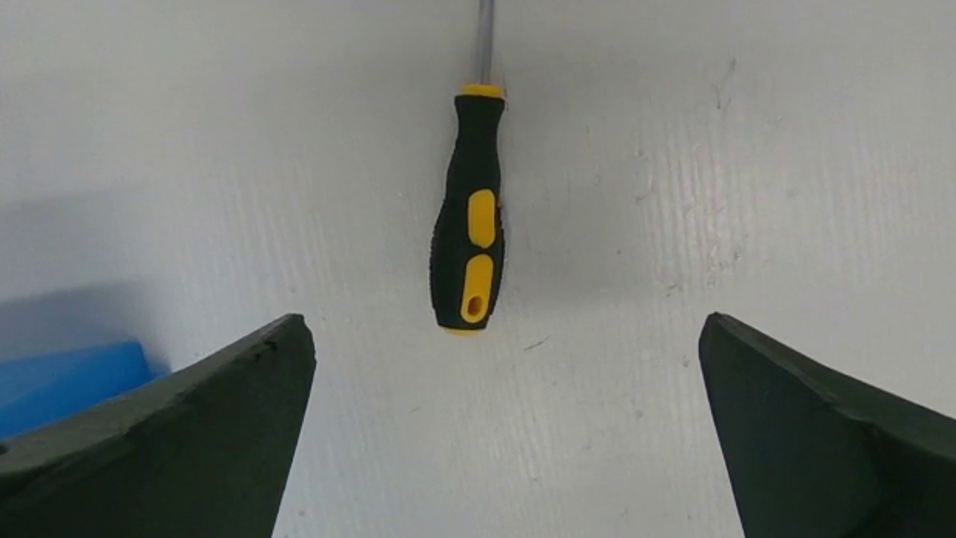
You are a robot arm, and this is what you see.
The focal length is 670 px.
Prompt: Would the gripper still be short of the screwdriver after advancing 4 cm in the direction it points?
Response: Yes.

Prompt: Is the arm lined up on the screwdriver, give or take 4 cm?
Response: No.

